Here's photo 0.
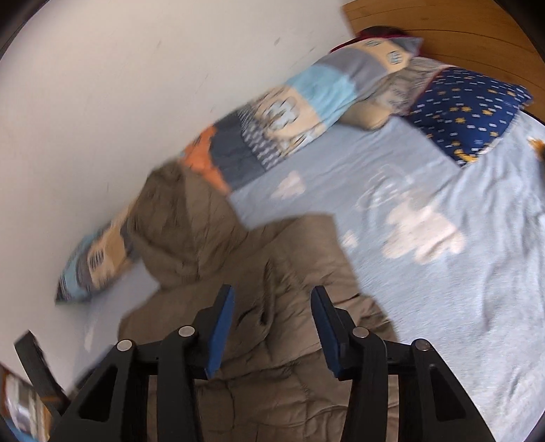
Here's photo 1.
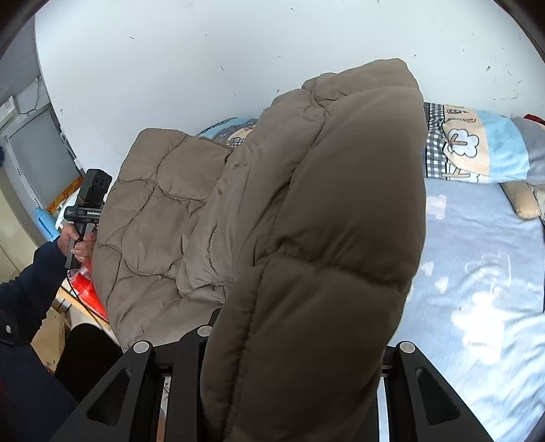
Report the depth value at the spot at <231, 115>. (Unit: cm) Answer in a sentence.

The distance from the camera to the spot at <231, 115> is 139.3cm.

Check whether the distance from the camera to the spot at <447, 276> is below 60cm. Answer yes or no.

yes

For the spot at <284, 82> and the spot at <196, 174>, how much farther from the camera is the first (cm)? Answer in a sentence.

The extra depth of the spot at <284, 82> over the spot at <196, 174> is 81.4cm.

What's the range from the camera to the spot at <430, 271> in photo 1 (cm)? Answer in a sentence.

As far as I can tell, the spot at <430, 271> in photo 1 is 29.7cm from the camera.

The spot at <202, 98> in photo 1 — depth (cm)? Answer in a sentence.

In camera coordinates, the spot at <202, 98> in photo 1 has a depth of 117.5cm.

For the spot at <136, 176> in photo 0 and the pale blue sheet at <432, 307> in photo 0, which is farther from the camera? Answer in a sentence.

Checking the spot at <136, 176> in photo 0 against the pale blue sheet at <432, 307> in photo 0, the farther from the camera turns out to be the spot at <136, 176> in photo 0.

